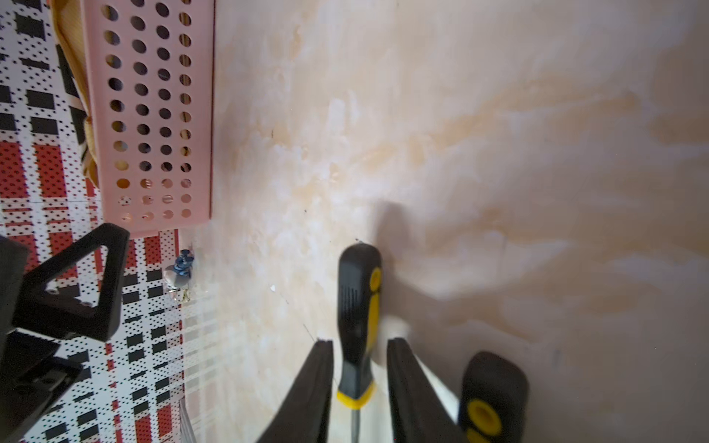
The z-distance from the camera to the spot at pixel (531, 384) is 72 millimetres.
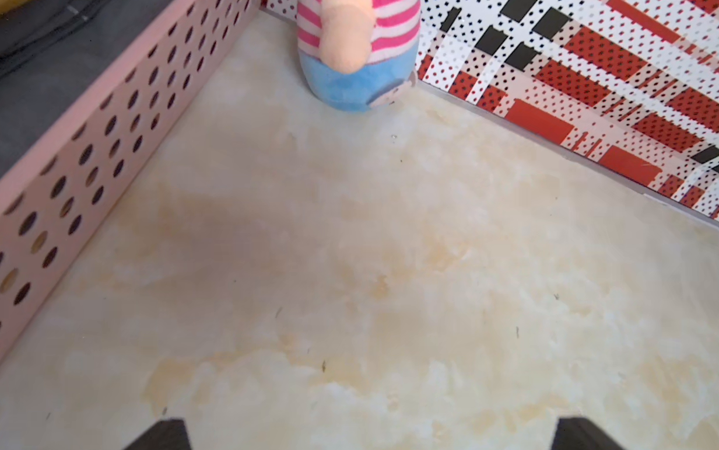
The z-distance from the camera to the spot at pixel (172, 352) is 177 millimetres.
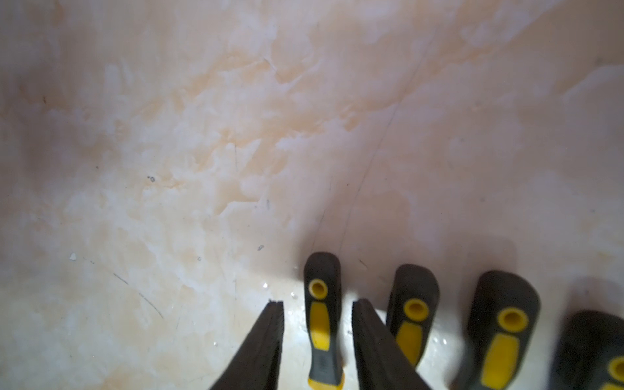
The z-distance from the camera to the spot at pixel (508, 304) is 73 millimetres.
